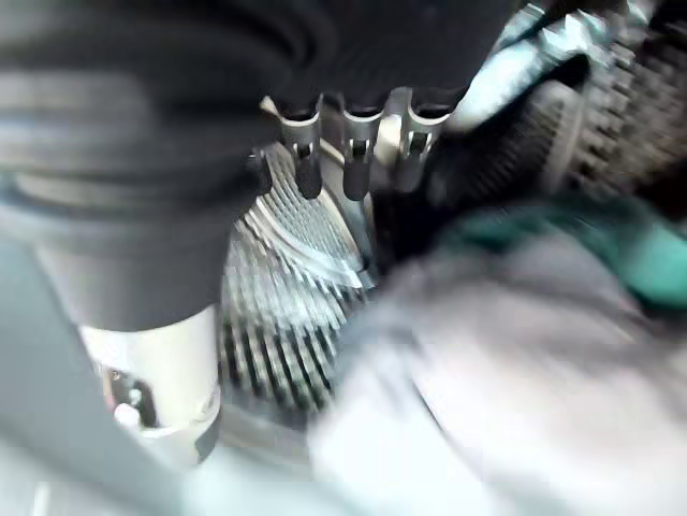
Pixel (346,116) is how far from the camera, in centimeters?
12.4 cm or so.
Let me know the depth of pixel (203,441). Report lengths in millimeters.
About 97 mm.
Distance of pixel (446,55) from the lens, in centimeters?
Roughly 7.7 cm.
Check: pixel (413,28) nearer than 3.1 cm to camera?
No
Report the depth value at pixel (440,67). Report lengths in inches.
3.1 in or so.
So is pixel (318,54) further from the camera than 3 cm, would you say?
Yes
